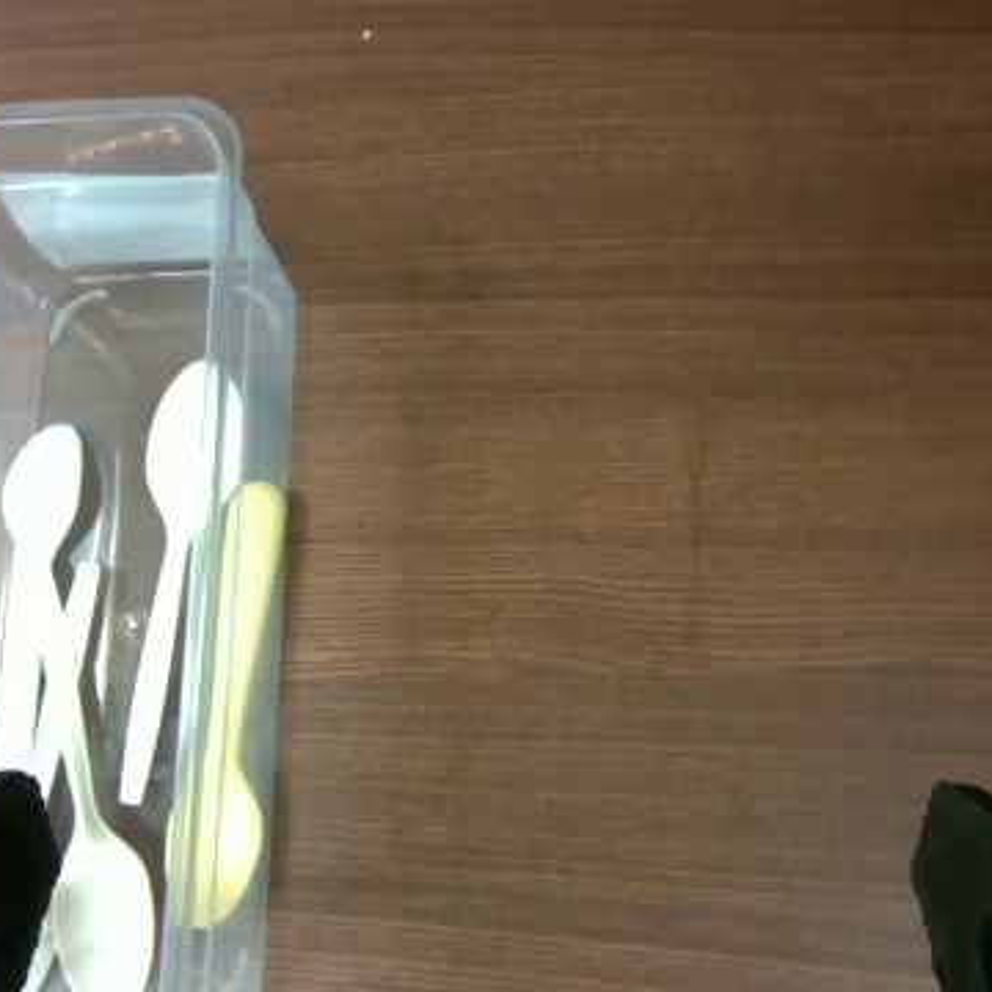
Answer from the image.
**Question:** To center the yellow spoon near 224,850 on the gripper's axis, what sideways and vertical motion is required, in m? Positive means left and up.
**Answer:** (+0.092, -0.173)

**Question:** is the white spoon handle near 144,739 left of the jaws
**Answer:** yes

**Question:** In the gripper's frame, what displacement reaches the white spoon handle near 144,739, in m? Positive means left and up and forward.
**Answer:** (+0.129, -0.153, +0.194)

